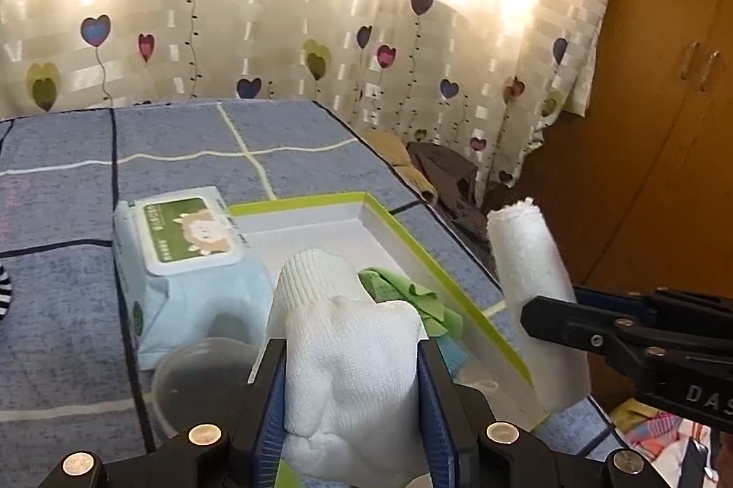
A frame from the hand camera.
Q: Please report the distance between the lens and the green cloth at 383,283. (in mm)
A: Roughly 327 millimetres from the viewpoint.
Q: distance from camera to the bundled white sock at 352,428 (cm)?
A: Somewhere near 10.2 centimetres.
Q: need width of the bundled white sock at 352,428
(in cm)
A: roughly 3.3 centimetres
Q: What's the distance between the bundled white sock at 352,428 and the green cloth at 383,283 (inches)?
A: About 8.9 inches, straight-line.
